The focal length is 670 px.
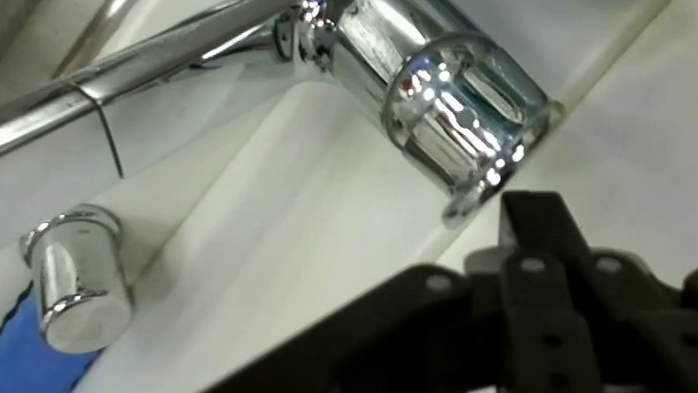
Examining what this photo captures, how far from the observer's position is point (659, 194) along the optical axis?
243mm

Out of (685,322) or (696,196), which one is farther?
(696,196)

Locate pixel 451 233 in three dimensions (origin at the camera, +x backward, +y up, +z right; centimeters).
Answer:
(-28.9, -1.6, 4.5)

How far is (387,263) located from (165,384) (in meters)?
0.162

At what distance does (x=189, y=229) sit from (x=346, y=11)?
20.4cm

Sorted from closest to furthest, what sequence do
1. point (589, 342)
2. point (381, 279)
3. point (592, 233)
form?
point (589, 342) → point (592, 233) → point (381, 279)

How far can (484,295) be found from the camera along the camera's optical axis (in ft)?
0.415

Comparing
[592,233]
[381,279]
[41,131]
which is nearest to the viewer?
[41,131]

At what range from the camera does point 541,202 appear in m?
0.158

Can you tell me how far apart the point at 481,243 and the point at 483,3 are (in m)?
0.115

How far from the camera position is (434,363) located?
0.400ft

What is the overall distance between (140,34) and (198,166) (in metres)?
0.087

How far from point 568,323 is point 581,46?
0.197 metres

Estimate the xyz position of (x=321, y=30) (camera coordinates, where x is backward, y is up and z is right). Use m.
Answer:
(-0.262, 0.065, -0.011)

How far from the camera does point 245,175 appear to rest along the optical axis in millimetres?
391

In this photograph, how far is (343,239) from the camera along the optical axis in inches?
12.99

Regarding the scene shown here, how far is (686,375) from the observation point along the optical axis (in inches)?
3.46

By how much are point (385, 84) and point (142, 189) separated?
0.205m

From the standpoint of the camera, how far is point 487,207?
0.288 metres

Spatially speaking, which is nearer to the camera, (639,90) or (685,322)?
(685,322)

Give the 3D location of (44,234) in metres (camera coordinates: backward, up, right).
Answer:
(-0.377, -0.020, -0.162)

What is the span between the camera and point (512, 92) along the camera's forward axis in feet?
0.704
